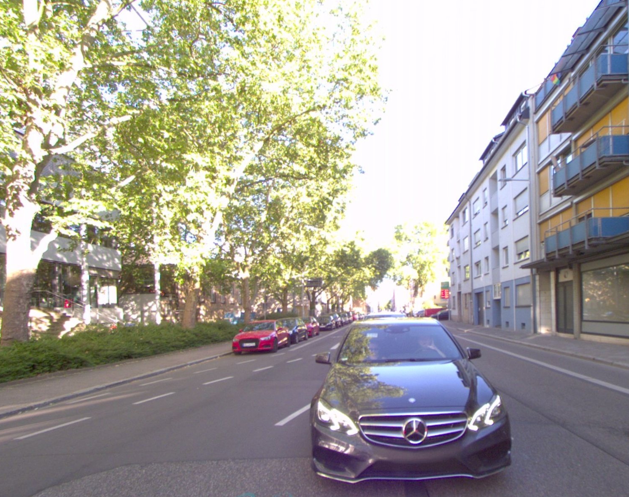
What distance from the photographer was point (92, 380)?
439 inches

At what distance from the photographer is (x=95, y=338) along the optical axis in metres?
14.6

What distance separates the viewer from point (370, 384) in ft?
12.4

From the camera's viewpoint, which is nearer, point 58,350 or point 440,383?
point 440,383

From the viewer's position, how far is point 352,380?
4.04m

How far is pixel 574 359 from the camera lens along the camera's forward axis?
36.0 feet

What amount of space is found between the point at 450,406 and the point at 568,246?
13.6 meters

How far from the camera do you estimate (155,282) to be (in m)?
40.9

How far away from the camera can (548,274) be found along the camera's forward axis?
1900cm

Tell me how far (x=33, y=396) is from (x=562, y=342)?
17.7 m

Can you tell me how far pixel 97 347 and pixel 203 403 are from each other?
7.66 meters

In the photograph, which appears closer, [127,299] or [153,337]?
[153,337]

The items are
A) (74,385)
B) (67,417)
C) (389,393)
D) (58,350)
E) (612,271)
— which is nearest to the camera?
(389,393)

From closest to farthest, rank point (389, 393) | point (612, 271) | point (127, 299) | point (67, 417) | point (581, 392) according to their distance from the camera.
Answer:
point (389, 393) → point (581, 392) → point (67, 417) → point (612, 271) → point (127, 299)

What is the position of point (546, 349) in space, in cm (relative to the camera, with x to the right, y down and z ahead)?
(906, 383, 1319)

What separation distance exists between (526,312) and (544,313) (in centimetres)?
218

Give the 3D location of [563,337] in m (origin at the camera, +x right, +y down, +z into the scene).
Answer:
(11.97, 4.12, 16.24)

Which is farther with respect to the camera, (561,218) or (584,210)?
(561,218)

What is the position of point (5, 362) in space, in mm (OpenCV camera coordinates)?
(-7212, 2837, 10223)

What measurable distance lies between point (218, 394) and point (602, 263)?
14495mm

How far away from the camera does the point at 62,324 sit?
21032 mm

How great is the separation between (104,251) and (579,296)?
109ft

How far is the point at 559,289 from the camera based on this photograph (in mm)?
16934
